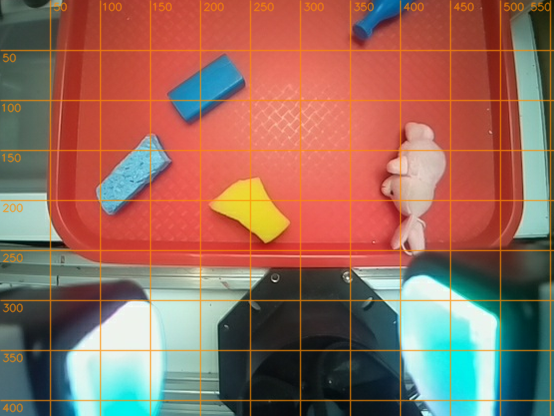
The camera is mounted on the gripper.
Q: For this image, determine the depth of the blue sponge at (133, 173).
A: ~0.269m
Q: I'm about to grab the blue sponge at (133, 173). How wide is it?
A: ~0.029m
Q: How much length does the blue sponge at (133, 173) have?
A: ~0.071m
